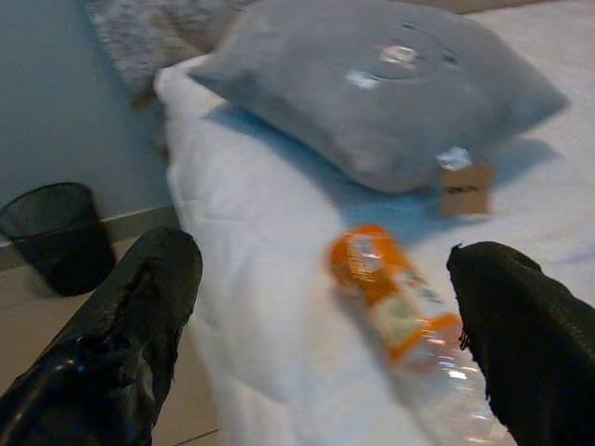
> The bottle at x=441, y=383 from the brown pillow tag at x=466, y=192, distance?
18.2 cm
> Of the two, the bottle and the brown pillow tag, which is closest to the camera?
The bottle
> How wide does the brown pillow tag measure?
4.4 cm
